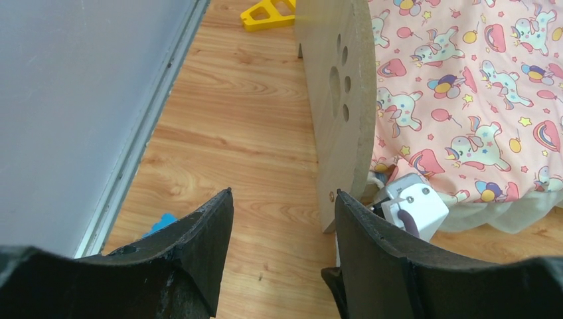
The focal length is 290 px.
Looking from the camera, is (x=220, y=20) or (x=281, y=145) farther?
(x=220, y=20)

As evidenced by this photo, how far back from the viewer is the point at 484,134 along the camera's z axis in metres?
0.279

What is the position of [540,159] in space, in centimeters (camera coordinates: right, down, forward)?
(24.3, -0.3, 27.2)

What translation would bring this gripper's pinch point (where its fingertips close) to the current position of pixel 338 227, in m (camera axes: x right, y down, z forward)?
(0.026, 0.013, -0.014)

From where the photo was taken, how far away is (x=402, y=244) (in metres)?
0.081

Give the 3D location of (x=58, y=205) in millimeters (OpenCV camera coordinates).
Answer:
(-302, 56, 376)

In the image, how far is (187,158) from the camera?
17.13 inches

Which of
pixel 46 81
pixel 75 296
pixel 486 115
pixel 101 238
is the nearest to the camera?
pixel 75 296

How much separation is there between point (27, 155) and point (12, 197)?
4.7 centimetres

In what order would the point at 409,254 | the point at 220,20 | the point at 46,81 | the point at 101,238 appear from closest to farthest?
the point at 409,254 → the point at 46,81 → the point at 101,238 → the point at 220,20

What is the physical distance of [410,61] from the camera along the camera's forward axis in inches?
13.23

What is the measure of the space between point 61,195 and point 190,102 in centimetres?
22.5

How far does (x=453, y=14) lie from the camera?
0.328 meters

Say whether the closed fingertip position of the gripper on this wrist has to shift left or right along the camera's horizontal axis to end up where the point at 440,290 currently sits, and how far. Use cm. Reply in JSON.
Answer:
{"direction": "right", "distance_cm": 2.9}

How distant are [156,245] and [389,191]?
198 mm

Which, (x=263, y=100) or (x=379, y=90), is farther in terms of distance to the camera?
(x=263, y=100)

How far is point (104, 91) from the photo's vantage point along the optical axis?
0.423 meters

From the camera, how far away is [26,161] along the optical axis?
0.322m

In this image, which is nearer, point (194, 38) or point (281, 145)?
point (281, 145)

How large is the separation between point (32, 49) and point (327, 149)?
0.338m

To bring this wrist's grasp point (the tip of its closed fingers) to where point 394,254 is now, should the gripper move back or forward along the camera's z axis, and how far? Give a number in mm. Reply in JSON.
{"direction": "back", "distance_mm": 77}

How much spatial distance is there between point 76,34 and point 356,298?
1.440 feet

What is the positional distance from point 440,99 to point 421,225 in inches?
5.93

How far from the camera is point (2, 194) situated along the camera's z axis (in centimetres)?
30.3

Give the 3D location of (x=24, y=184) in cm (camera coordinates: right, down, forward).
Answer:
(-30.1, 2.5, 32.5)

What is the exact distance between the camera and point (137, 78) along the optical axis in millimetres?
492

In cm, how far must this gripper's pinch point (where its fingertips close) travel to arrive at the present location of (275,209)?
26.3
